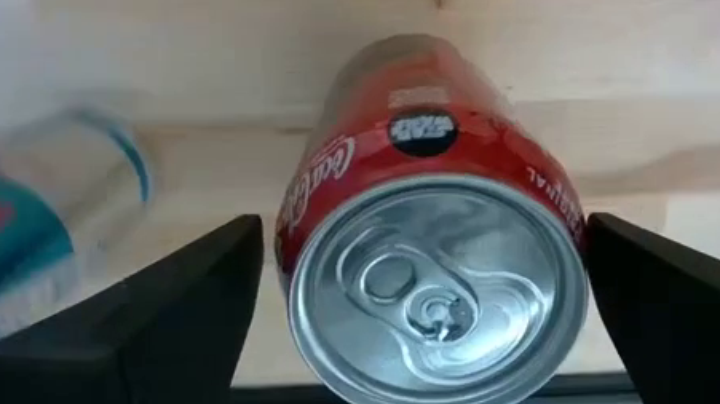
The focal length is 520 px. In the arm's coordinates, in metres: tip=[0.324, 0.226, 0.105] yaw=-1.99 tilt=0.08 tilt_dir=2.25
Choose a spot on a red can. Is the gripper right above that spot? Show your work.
Red can: pixel (428, 270)
Spot straight below the gripper: (439, 243)
Error right in the image ≈ -0.003 m
Error up in the image ≈ 0.003 m
Image right, in the arm's axes = (cos(yaw), sin(yaw)) = (cos(-1.99), sin(-1.99)) = (-0.407, -0.913)
Image up, in the arm's axes = (-sin(yaw), cos(yaw)) = (0.913, -0.407)
Move = error right × image right + error up × image up = -0.003 × (-0.407, -0.913) + 0.003 × (0.913, -0.407) = (0.004, 0.002) m
New position = tip + move = (0.324, 0.226) + (0.004, 0.002) = (0.328, 0.228) m
Length of the move = √(0.004² + 0.002²) = 0.004 m
Lined up (within 0.02 m)? 0.004 < 0.02, so yes
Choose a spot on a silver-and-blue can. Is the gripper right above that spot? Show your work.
Silver-and-blue can: pixel (13, 229)
Spot straight below the gripper: (439, 243)
Error right in the image ≈ -0.112 m
Error up in the image ≈ -0.012 m (as if seen from straight overhead; perspective puts the point's pixel above the landing spot)
Image right, in the arm's axes = (cos(yaw), sin(yaw)) = (cos(-1.99), sin(-1.99)) = (-0.407, -0.913)
Image up, in the arm's axes = (-sin(yaw), cos(yaw)) = (0.913, -0.407)
Move = error right × image right + error up × image up = -0.112 × (-0.407, -0.913) + (-0.012) × (0.913, -0.407) = (0.035, 0.107) m
New position = tip + move = (0.324, 0.226) + (0.035, 0.107) = (0.359, 0.333) m
Length of the move = √(0.035² + 0.107²) = 0.113 m
Lined up (within 0.02 m)? 0.113 ≥ 0.02, so no
